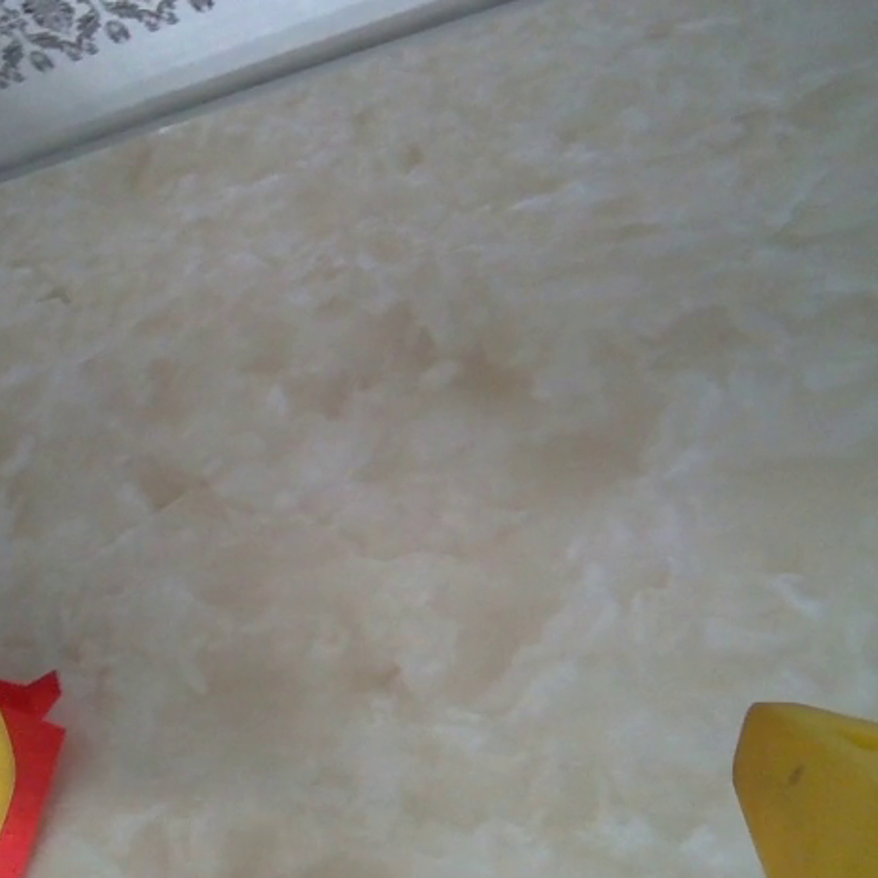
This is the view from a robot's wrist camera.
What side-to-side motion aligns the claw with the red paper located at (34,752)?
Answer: left: 13.9 cm
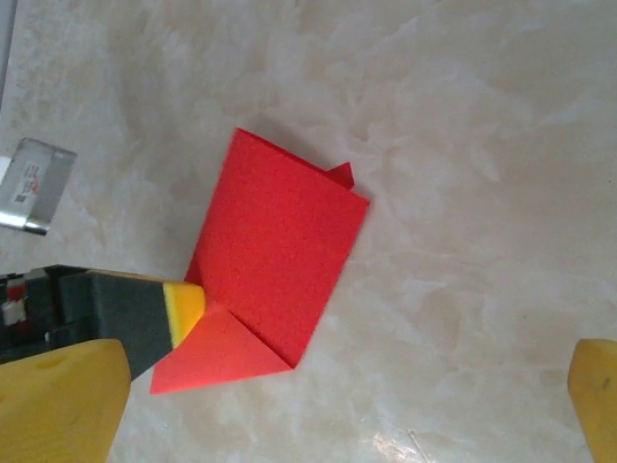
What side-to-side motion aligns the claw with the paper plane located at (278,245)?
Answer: left: 3.7 cm
